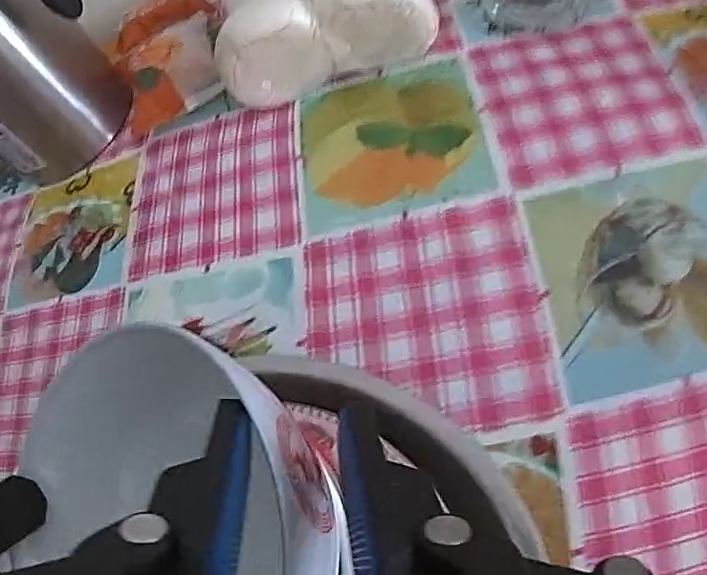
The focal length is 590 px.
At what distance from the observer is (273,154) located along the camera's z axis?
1.224 feet

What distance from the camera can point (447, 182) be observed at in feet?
1.069

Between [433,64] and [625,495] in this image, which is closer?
[625,495]

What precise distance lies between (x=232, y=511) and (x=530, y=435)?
0.193 metres

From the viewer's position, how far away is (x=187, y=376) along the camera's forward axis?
0.517ft

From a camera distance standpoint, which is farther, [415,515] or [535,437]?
[535,437]

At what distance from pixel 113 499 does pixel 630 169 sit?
293 mm

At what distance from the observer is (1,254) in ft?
1.390

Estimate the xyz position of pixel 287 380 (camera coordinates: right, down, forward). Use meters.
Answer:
(-0.026, 0.038, 0.236)

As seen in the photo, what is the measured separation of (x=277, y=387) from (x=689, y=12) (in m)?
0.362

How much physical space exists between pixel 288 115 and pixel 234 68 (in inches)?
2.00

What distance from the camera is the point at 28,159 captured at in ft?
1.366

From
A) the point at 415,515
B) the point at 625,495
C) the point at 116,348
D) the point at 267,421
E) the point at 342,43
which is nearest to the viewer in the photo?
the point at 415,515

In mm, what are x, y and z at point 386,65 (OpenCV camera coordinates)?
(25, -149, 377)

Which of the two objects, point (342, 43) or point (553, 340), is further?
point (342, 43)

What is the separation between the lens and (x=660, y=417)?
9.38 inches

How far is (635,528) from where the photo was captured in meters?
0.222

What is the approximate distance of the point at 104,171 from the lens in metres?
0.429

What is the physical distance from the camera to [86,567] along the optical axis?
7.0cm

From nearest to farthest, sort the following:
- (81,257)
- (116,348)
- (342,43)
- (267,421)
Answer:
(267,421), (116,348), (342,43), (81,257)

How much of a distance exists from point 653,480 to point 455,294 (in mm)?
136

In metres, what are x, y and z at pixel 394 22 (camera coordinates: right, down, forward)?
(0.029, -0.164, 0.340)

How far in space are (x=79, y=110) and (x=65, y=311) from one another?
0.535ft
